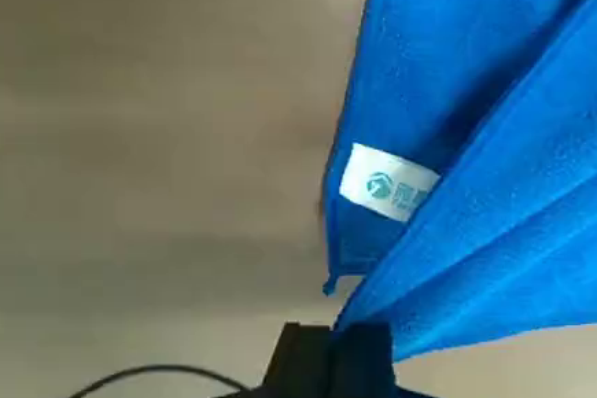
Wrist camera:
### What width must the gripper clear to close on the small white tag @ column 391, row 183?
2.2 cm

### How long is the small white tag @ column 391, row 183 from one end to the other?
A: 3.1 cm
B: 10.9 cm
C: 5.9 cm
A

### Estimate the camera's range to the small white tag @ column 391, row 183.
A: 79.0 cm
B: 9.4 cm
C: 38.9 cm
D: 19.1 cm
D

